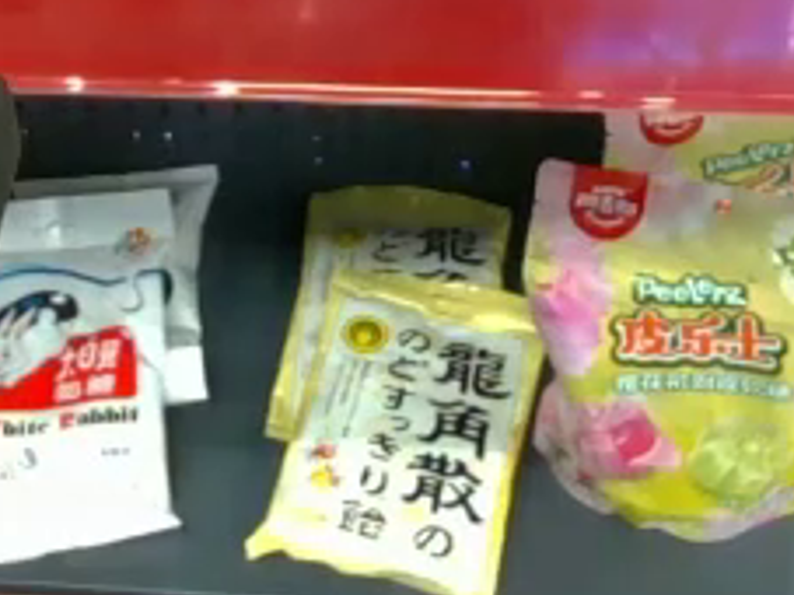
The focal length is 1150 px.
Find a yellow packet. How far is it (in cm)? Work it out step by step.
Position in the image: (393, 488)
Opposite edges: (369, 575), (439, 286)
Size in the image = √((439 − 369)² + (575 − 286)²) = 297 px
Actual size ≈ 17.3 cm
Distance from the camera = focal length × actual size / size in the image = 1150 × 17.3 / 297 = 67.0 cm
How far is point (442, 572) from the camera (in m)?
0.591
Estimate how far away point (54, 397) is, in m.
0.644
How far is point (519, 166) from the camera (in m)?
0.758
